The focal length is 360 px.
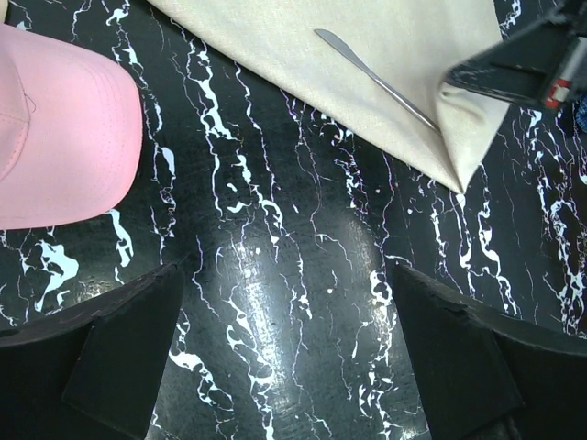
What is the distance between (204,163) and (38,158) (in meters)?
0.133

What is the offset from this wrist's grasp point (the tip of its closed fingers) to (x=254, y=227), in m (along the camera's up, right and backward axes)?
(0.015, -0.039, -0.211)

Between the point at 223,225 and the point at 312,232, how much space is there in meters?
0.094

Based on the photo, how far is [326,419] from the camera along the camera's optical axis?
377mm

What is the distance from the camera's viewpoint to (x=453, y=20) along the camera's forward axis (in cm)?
45.6

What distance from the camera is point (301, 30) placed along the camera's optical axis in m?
0.384

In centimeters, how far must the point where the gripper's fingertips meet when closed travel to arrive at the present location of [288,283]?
22.5

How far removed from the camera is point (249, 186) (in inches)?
14.18

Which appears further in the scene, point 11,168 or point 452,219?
point 452,219

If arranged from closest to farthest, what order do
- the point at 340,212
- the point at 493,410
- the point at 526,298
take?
1. the point at 493,410
2. the point at 340,212
3. the point at 526,298

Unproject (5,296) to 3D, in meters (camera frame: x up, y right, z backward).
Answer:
(-0.060, -0.236, -0.289)

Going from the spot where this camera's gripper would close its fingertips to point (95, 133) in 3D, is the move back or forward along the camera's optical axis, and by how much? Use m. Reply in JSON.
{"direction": "forward", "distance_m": 0.127}

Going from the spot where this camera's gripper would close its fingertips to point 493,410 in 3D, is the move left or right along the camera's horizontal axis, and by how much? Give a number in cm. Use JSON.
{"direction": "right", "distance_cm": 4.5}

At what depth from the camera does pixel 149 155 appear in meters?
0.330

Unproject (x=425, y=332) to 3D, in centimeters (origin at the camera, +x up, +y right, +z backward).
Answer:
(-3.5, 4.2, -11.5)

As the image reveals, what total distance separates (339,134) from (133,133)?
21.2 centimetres

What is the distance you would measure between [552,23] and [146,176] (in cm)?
35.6

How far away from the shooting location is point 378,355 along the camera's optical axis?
0.401 metres

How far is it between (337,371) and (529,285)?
30.2 centimetres

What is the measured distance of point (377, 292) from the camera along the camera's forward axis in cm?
40.4

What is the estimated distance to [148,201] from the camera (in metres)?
0.328

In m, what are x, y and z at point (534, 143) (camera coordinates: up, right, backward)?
(0.113, 0.337, -0.498)

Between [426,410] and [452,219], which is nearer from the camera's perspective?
[426,410]

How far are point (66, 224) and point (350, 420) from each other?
1.130ft

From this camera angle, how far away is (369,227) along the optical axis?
404 millimetres

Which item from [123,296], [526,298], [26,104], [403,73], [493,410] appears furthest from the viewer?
[526,298]
